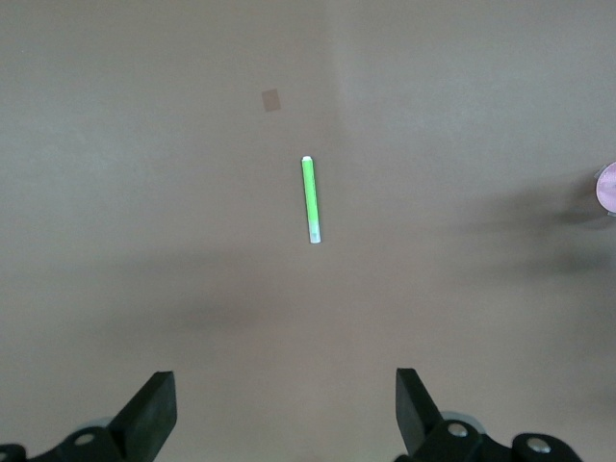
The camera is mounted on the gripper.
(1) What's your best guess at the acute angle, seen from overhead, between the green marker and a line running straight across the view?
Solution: 84 degrees
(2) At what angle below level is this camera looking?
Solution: 81 degrees
